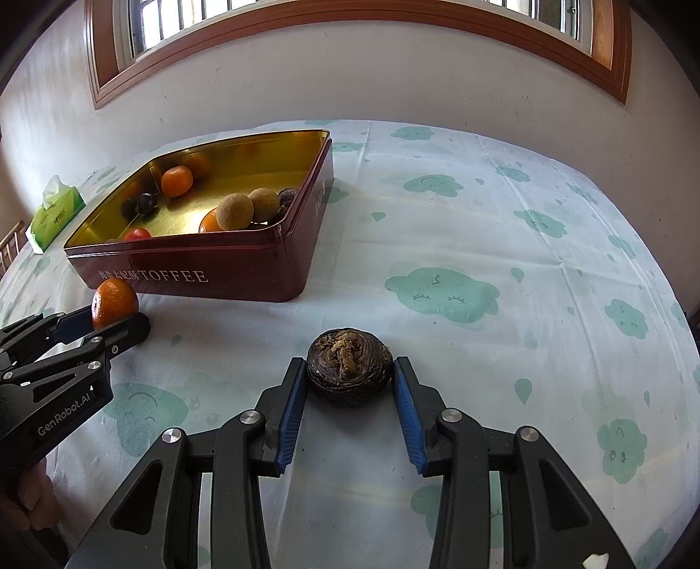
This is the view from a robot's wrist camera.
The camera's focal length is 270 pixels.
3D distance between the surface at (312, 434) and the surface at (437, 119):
23.5 inches
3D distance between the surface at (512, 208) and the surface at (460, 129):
14.6 inches
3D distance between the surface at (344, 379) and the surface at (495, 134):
24.2 inches
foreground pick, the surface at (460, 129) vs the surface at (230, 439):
the surface at (230, 439)
